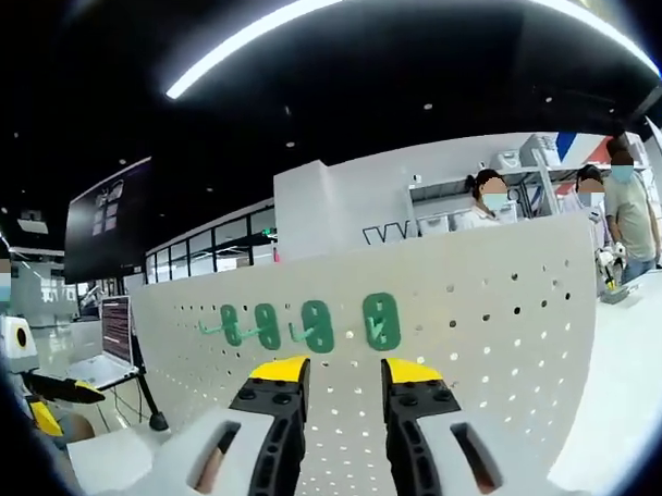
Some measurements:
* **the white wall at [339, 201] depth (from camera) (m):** 2.9
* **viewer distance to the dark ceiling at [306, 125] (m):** 2.3
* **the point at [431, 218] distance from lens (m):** 1.9
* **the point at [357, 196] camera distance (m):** 2.8
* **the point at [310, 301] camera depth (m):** 0.2
